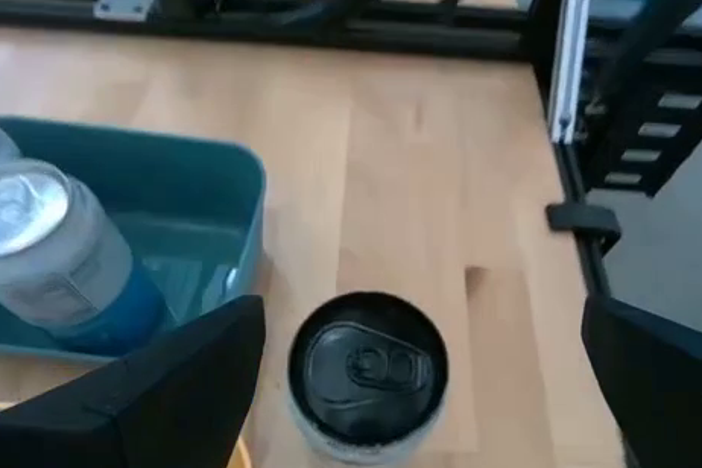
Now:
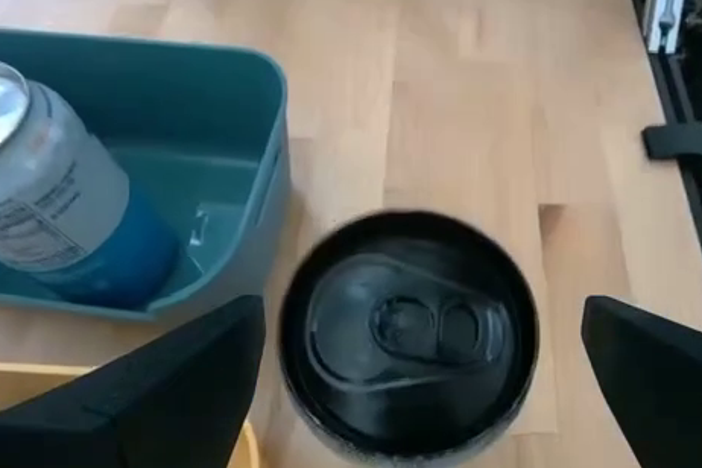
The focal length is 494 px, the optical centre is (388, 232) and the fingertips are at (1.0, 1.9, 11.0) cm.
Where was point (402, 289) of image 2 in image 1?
[365, 343]
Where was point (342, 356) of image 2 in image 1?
[329, 386]
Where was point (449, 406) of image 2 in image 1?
[394, 415]
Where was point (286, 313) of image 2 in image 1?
[292, 360]
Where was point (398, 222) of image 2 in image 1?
[362, 299]
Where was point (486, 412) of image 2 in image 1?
[418, 417]
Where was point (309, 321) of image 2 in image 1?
[306, 364]
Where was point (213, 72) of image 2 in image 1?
[202, 160]
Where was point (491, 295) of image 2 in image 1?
[420, 346]
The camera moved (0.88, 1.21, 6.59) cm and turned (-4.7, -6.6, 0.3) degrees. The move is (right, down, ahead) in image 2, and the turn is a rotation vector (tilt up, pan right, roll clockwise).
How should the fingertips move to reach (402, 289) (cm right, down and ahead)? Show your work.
In image 1: (365, 343)
Lens distortion: small
Without the rotation = (365, 343) rotated by (4.7, 6.6, -0.3) degrees = (422, 301)
Parallax in x = 422 − 402 = 20 px
Pixels from centre = 422 − 388 = 34 px
Depth = (focal length × move right − pixels from centre × move ahead) ÷ parallax = (494 × 0.88 − 34 × 6.59) ÷ 20 = (434.72 − 224.06) ÷ 20 = 210.66 ÷ 20 = 10.5 cm
Right of the camera = (x − centre x) × depth ÷ focal length = (402 − 388) × 10.5 ÷ 494 = 0.3 cm
Down from the camera = (y − centre y) × depth ÷ focal length = (289 − 232) × 10.5 ÷ 494 = 1.2 cm
From the fingertips = (right, down, depth) − fingertips = (0.3, 1.2, 10.5) − (1.0, 1.9, 11.0) = (-0.7, -0.7, -0.5) cm
Between the fingers? yes
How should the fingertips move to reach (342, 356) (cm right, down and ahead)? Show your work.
In image 1: (329, 386)
Lens distortion: small
Without the rotation = (329, 386) rotated by (4.7, 6.6, -0.3) degrees = (388, 342)
Parallax in x = 388 − 342 = 46 px
Pixels from centre = 388 − 388 = 0 px
Depth = (focal length × move right − pixels from centre × move ahead) ÷ parallax = (494 × 0.88 − 0 × 6.59) ÷ 46 = (434.72 − 0) ÷ 46 = 434.72 ÷ 46 = 9.5 cm
Right of the camera = (x − centre x) × depth ÷ focal length = (342 − 388) × 9.5 ÷ 494 = -0.9 cm
Down from the camera = (y − centre y) × depth ÷ focal length = (356 − 232) × 9.5 ÷ 494 = 2.4 cm
From the fingertips = (right, down, depth) − fingertips = (-0.9, 2.4, 9.5) − (1.0, 1.9, 11.0) = (-1.9, 0.5, -1.5) cm
Between the fingers? yes
